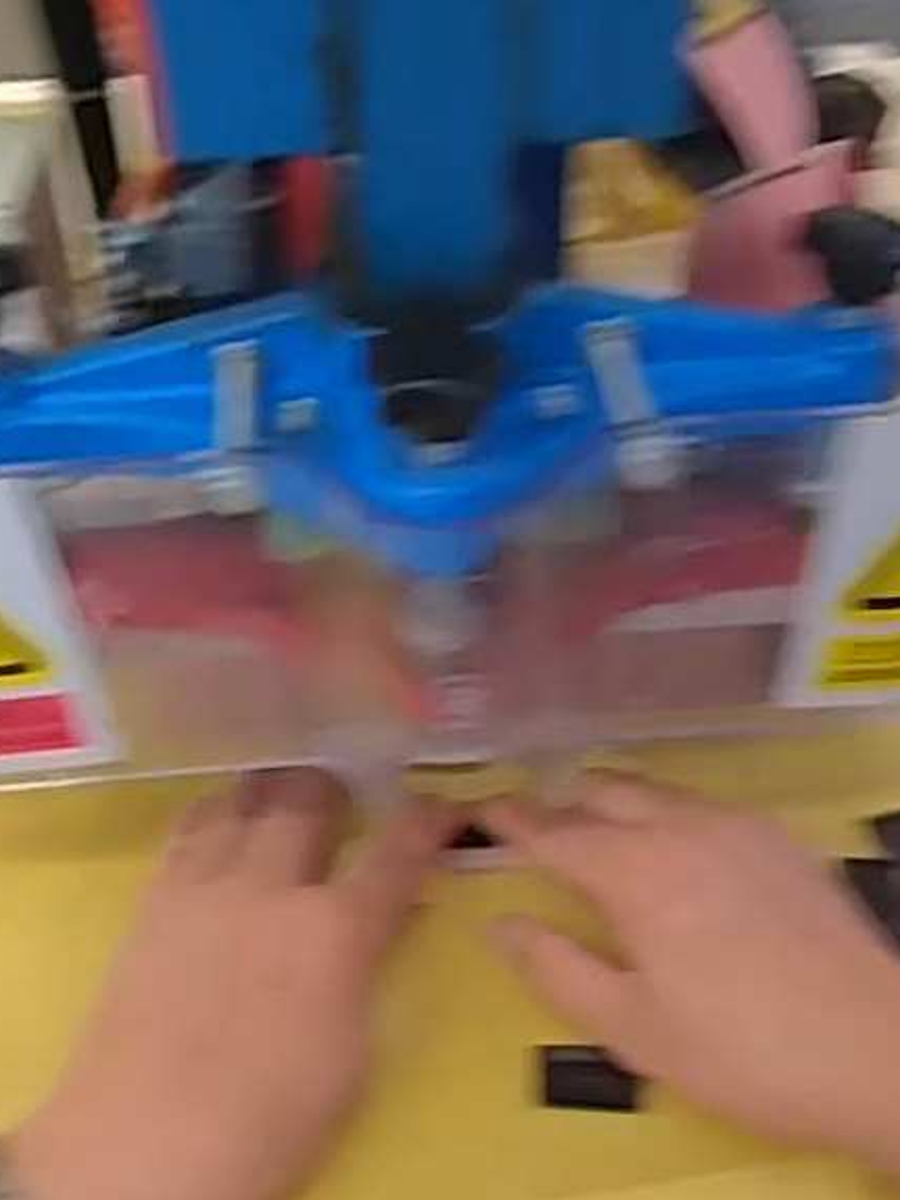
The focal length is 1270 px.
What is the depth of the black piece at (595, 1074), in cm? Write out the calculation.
Edge pixels: (538, 1075), (640, 1083)
Actual span ≈ 3.2 cm
Span in the image = √((640 − 538)² + (1083 − 1075)²) = 102 px
Distance = focal length × actual span ÷ span in the image = 1270 × 3.2 ÷ 102 = 39.8 cm
